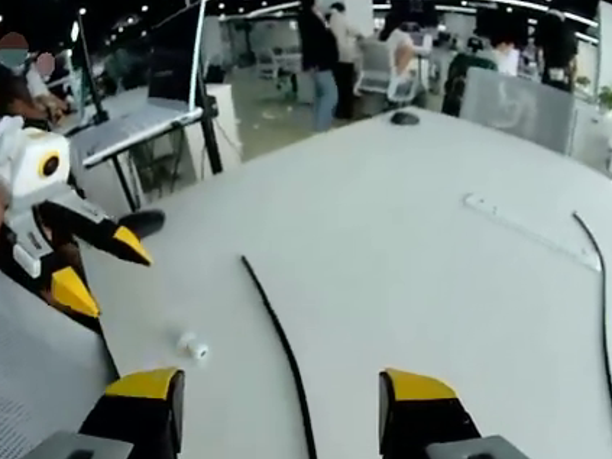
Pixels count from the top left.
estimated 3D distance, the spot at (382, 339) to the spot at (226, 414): 17 centimeters
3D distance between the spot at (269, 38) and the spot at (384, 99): 299 centimeters
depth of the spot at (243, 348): 30 centimeters
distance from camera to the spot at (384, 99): 280 centimeters
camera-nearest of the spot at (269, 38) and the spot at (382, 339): the spot at (382, 339)
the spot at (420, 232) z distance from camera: 45 centimeters
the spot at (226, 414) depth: 23 centimeters
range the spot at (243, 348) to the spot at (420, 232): 30 centimeters
